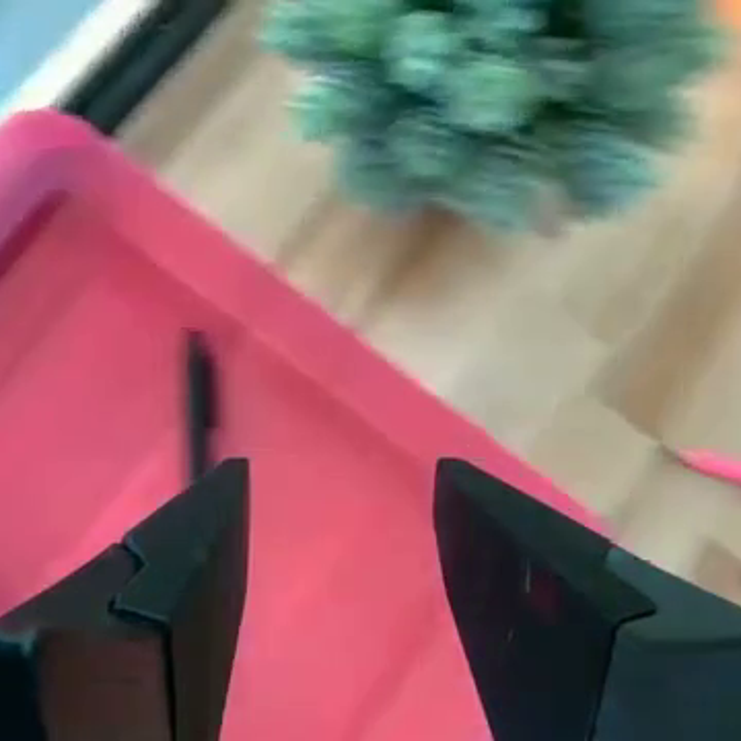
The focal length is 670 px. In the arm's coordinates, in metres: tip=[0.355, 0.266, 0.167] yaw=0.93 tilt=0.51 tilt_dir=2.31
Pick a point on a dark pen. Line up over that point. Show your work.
Dark pen: at (200, 402)
Going straight down, the gripper lands at: (275, 483)
Offset right in the picture: about -0.032 m
Offset up in the picture: about 0.033 m
Picture right, in the arm's axes = (cos(yaw), sin(yaw)) = (cos(0.93), sin(0.93)) = (0.598, 0.802)
Picture up, in the arm's axes = (-sin(yaw), cos(yaw)) = (-0.802, 0.598)
Move = offset right * picture right + offset up * picture up = -0.032 * (0.598, 0.802) + 0.033 * (-0.802, 0.598) = (-0.046, -0.006) m
Goal = tip + move = (0.355, 0.266) + (-0.046, -0.006) = (0.309, 0.260) m
Distance to move = sqrt((-0.046)^2 + (-0.006)^2) = 0.046 m
Lined up to begin with (within 0.02 m)? 0.046 >= 0.02, so no
